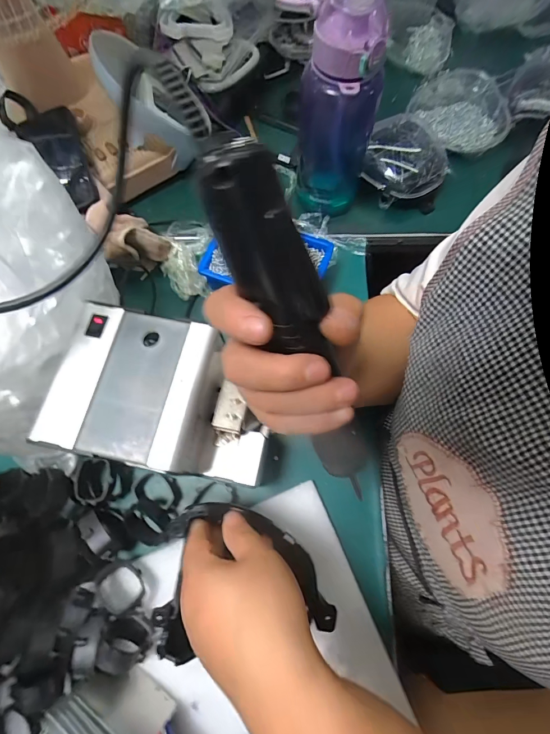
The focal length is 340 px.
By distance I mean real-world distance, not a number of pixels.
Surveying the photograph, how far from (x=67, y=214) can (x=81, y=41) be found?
52.7 centimetres

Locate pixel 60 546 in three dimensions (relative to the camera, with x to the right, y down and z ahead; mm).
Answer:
(-207, 173, 324)

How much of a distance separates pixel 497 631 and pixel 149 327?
0.348 m

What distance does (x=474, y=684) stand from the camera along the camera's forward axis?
444 mm

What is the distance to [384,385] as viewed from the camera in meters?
0.337

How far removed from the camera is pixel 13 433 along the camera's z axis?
32.6cm

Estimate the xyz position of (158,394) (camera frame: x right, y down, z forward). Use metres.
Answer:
(-0.092, 0.021, 0.265)

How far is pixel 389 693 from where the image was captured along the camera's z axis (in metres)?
0.307

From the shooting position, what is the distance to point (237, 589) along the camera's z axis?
200mm

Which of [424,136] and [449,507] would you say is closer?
[449,507]

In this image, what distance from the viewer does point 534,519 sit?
0.214m

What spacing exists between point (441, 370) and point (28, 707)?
428 mm

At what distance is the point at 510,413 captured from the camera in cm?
22.2

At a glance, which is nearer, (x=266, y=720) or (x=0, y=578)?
(x=266, y=720)

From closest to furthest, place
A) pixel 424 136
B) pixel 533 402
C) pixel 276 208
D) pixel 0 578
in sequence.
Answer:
pixel 276 208 → pixel 533 402 → pixel 0 578 → pixel 424 136

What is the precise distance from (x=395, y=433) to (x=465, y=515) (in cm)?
9.1

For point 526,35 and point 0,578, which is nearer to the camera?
point 0,578

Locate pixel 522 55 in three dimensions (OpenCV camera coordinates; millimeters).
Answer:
(426, -535, 577)

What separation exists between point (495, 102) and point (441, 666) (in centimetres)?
83.8

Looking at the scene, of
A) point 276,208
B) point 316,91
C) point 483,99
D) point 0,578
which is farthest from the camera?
point 483,99

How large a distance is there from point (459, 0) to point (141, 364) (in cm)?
82.9

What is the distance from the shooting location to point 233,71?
50.5 centimetres

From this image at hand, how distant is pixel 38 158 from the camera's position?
236 millimetres
